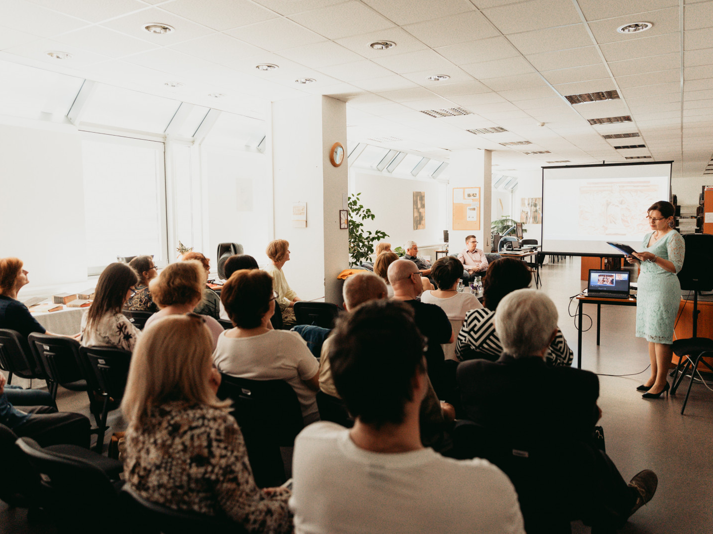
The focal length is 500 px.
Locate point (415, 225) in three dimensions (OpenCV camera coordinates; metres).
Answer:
(1.56, -1.10, 13.31)

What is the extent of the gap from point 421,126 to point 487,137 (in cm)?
169

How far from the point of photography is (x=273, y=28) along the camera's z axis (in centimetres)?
403

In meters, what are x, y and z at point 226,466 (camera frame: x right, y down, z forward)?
(-0.33, 0.50, 1.27)

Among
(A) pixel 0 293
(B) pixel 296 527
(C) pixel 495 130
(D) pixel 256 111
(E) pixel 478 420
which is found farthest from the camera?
(C) pixel 495 130

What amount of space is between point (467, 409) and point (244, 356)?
997 mm

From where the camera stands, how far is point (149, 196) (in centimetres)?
753

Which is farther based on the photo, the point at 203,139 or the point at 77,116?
the point at 203,139

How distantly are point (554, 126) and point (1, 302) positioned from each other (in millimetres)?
7892

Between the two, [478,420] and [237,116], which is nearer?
[478,420]

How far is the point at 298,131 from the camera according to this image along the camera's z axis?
20.7 ft

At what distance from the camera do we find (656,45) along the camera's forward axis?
4.29 m

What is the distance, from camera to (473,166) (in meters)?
10.9

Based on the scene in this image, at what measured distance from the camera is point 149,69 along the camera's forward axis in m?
5.17

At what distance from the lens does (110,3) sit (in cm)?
353

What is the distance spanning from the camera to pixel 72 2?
11.6 feet

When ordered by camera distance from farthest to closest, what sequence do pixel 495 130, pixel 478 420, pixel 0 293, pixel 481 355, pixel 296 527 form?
1. pixel 495 130
2. pixel 0 293
3. pixel 481 355
4. pixel 478 420
5. pixel 296 527

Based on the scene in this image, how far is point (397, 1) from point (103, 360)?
2.97 metres

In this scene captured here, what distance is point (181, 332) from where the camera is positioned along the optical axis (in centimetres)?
137

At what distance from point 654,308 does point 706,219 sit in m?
8.93

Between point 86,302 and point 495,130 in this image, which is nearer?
point 86,302

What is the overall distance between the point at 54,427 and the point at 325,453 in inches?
79.1

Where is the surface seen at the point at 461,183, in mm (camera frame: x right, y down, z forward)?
(2295, -1811, 10889)
